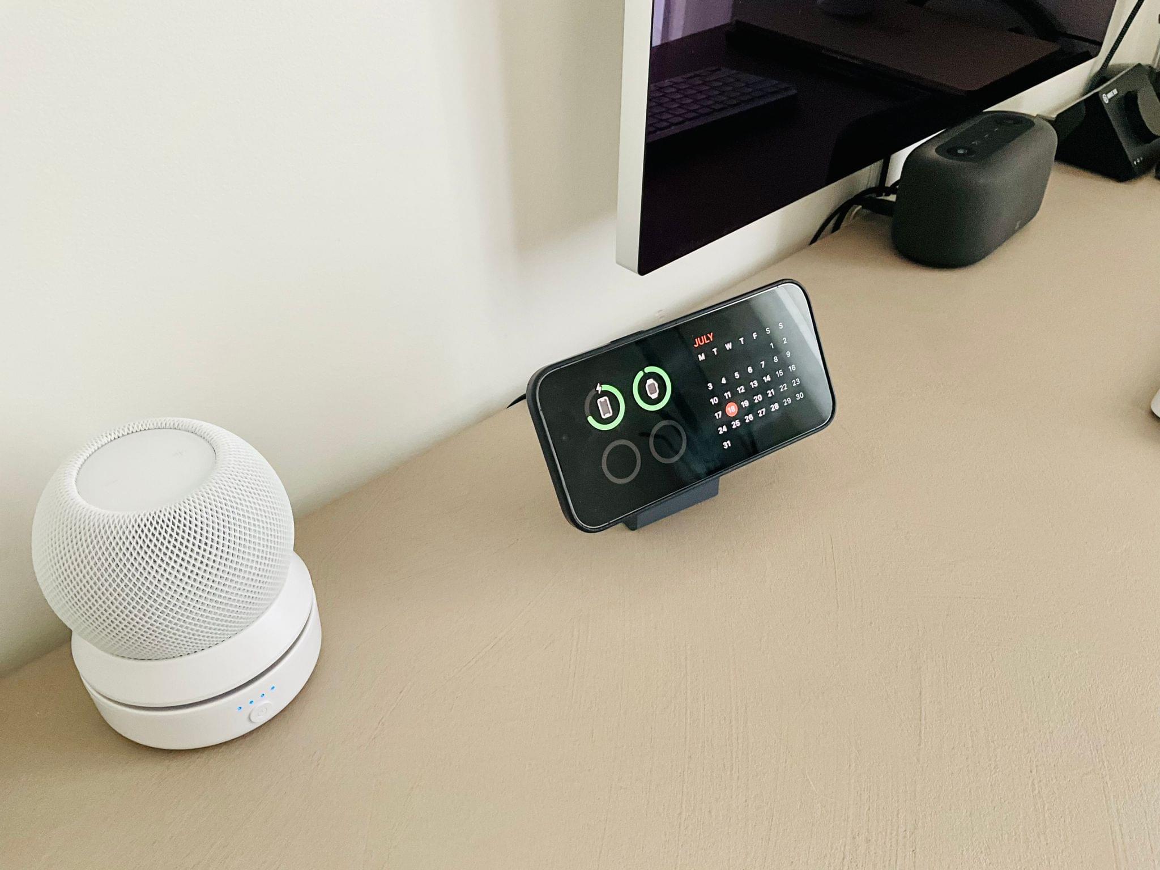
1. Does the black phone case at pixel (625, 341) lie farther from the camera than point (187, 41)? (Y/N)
Y.
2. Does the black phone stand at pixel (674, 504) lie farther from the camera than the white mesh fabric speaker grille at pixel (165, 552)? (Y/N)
Y.
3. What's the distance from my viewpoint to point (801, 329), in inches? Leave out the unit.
24.1
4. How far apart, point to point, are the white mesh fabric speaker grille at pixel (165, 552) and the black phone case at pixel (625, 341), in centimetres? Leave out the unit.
23.2
